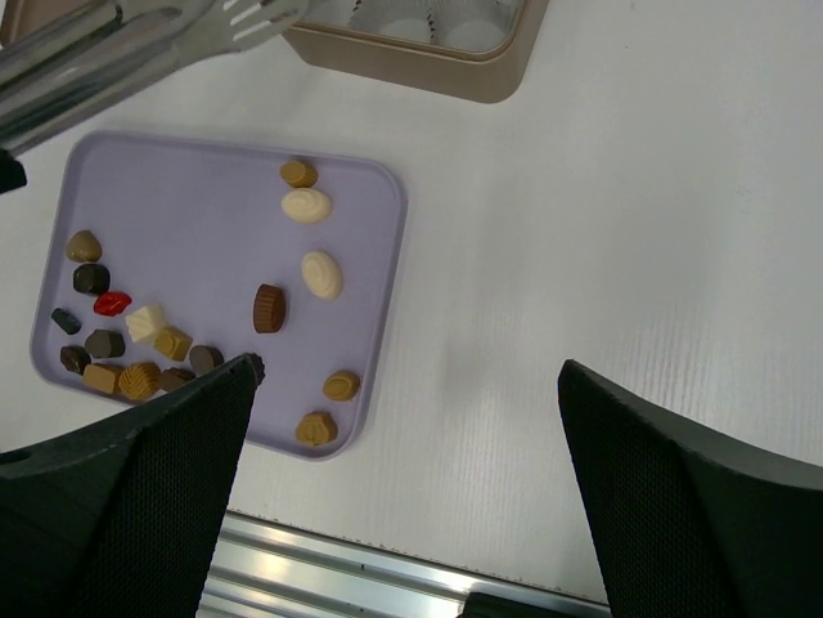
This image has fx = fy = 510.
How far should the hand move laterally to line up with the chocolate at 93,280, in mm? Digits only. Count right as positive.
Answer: -261
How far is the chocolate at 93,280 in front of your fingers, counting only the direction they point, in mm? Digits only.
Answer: 197
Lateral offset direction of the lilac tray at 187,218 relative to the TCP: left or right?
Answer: left
